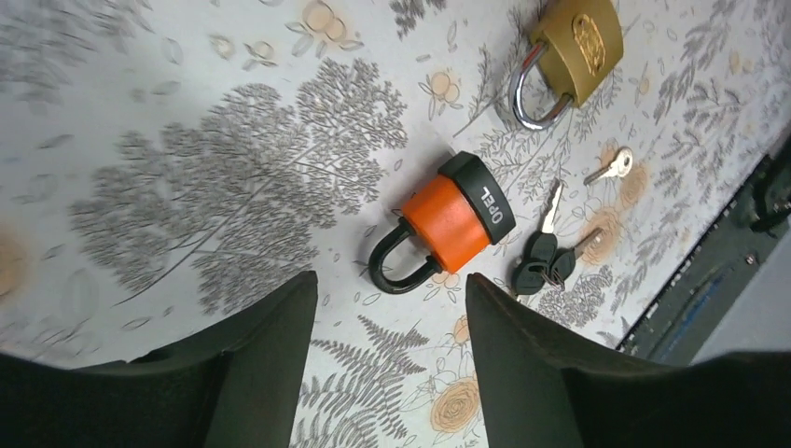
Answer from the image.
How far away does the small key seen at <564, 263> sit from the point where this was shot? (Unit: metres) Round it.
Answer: 0.25 m
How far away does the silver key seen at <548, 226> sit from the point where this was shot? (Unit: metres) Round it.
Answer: 0.24 m
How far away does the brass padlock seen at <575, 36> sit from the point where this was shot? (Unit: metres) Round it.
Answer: 0.19 m
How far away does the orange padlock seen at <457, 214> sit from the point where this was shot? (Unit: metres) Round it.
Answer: 0.18 m
